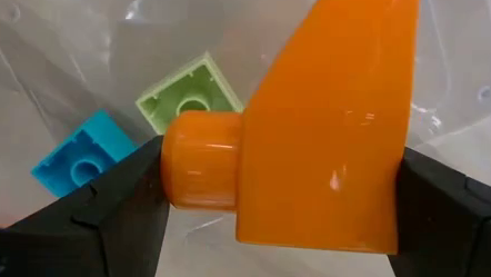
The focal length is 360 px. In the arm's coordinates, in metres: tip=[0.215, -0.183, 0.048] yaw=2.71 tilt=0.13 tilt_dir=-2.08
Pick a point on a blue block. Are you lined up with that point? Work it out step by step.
Blue block: at (99, 145)
Going straight down, the gripper lands at: (273, 154)
Gap right in the picture ≈ -0.067 m
Gap up in the picture ≈ -0.011 m (as if seen from straight overhead; perspective puts the point's pixel above the landing spot)
Picture right, in the arm's axes = (cos(yaw), sin(yaw)) = (cos(2.71), sin(2.71)) = (-0.908, 0.418)
Picture up, in the arm's axes = (-sin(yaw), cos(yaw)) = (-0.418, -0.908)
Move = gap right × picture right + gap up × picture up = -0.067 × (-0.908, 0.418) + (-0.011) × (-0.418, -0.908) = (0.065, -0.018) m
Target = tip + move = (0.215, -0.183) + (0.065, -0.018) = (0.280, -0.201) m
Length of the move = √(0.065² + (-0.018)²) = 0.067 m
Lined up (within 0.02 m)? 0.067 ≥ 0.02, so no
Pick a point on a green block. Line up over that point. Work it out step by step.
Green block: at (194, 89)
Going straight down, the gripper lands at: (273, 154)
Gap right in the picture ≈ -0.027 m
Gap up in the picture ≈ 0.012 m
Picture right, in the arm's axes = (cos(yaw), sin(yaw)) = (cos(2.71), sin(2.71)) = (-0.908, 0.418)
Picture up, in the arm's axes = (-sin(yaw), cos(yaw)) = (-0.418, -0.908)
Move = gap right × picture right + gap up × picture up = -0.027 × (-0.908, 0.418) + 0.012 × (-0.418, -0.908) = (0.019, -0.022) m
Target = tip + move = (0.215, -0.183) + (0.019, -0.022) = (0.234, -0.205) m
Length of the move = √(0.019² + (-0.022)²) = 0.029 m
Lined up before moving (within 0.02 m)? 0.029 ≥ 0.02, so no
